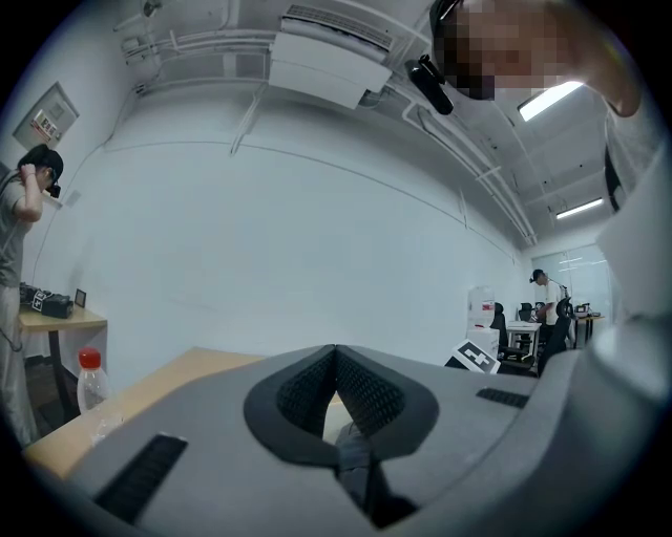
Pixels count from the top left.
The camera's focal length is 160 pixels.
Prompt: Find the distance between the spot at pixel (287, 231) and the camera.
Response: Around 96 cm.

Prompt: Find the distance between the spot at pixel (456, 219) and the camera.
Response: Around 167 cm.

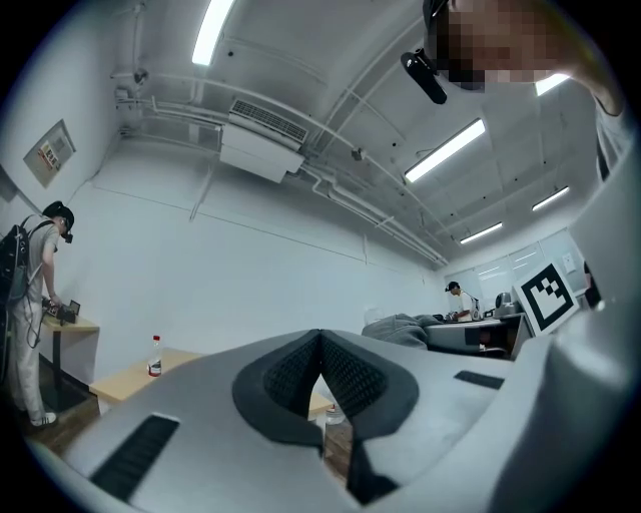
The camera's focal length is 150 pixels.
Prompt: Find the distance between the spot at pixel (333, 164) and the camera.
Response: Around 206 cm.

Prompt: Find the distance between the spot at pixel (250, 287) and the camera.
Response: Around 152 cm.

